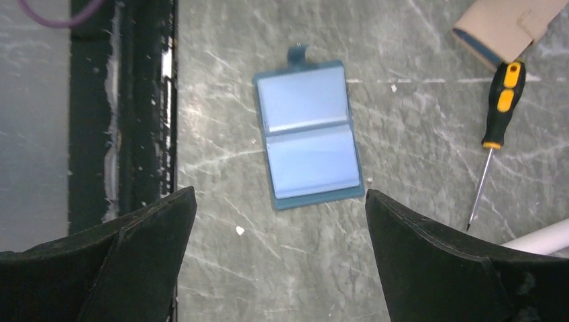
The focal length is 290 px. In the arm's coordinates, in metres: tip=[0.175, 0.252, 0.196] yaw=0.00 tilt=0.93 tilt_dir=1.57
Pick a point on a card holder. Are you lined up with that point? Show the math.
Card holder: at (304, 111)
Spot straight below the gripper: (285, 186)
Offset right in the image ≈ 0.022 m
Offset up in the image ≈ 0.085 m
Image right, in the arm's axes = (cos(yaw), sin(yaw)) = (cos(0.00), sin(0.00)) = (1.000, 0.000)
Image up, in the arm's axes = (-sin(yaw), cos(yaw)) = (0.000, 1.000)
Move = offset right · image right + offset up · image up = 0.022 · (1.000, 0.000) + 0.085 · (0.000, 1.000) = (0.022, 0.085) m
Goal = tip + move = (0.175, 0.252) + (0.022, 0.085) = (0.197, 0.337) m
Distance to move = √(0.022² + 0.085²) = 0.088 m
Lined up (within 0.02 m)? 0.088 ≥ 0.02, so no
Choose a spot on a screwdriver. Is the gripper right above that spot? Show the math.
Screwdriver: at (508, 82)
Spot straight below the gripper: (285, 186)
Offset right in the image ≈ 0.244 m
Offset up in the image ≈ 0.114 m
Image right, in the arm's axes = (cos(yaw), sin(yaw)) = (cos(0.00), sin(0.00)) = (1.000, 0.000)
Image up, in the arm's axes = (-sin(yaw), cos(yaw)) = (0.000, 1.000)
Move = offset right · image right + offset up · image up = 0.244 · (1.000, 0.000) + 0.114 · (0.000, 1.000) = (0.244, 0.114) m
Goal = tip + move = (0.175, 0.252) + (0.244, 0.114) = (0.419, 0.366) m
Distance to move = √(0.244² + 0.114²) = 0.269 m
Lined up (within 0.02 m)? 0.269 ≥ 0.02, so no
